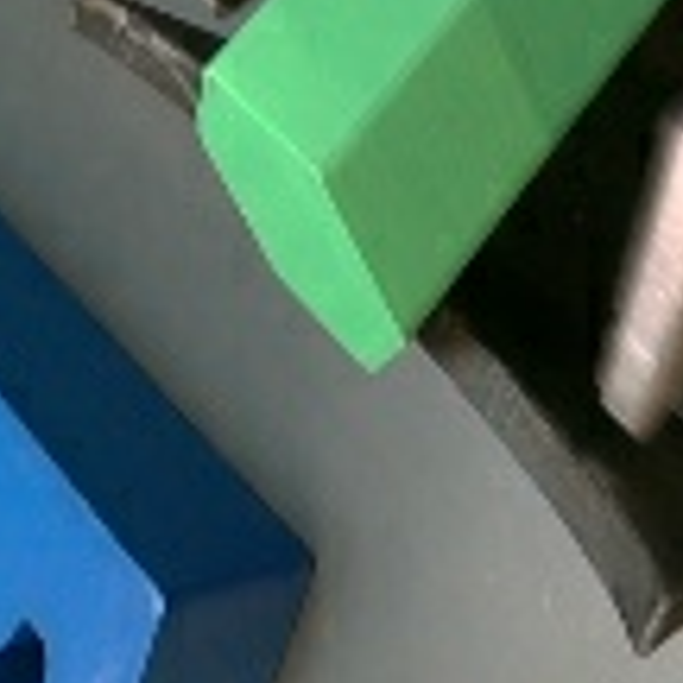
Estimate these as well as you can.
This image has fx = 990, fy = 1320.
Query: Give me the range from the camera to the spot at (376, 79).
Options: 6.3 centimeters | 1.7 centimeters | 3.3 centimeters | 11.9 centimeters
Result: 11.9 centimeters
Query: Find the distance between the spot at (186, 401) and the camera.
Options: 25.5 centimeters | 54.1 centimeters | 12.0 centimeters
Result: 25.5 centimeters
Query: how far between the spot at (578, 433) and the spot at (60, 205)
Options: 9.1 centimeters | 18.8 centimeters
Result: 18.8 centimeters
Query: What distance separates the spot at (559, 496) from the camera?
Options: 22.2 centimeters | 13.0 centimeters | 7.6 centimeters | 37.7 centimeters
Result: 13.0 centimeters
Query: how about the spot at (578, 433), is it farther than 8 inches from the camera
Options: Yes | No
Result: No
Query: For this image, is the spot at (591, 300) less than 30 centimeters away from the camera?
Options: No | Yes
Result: Yes
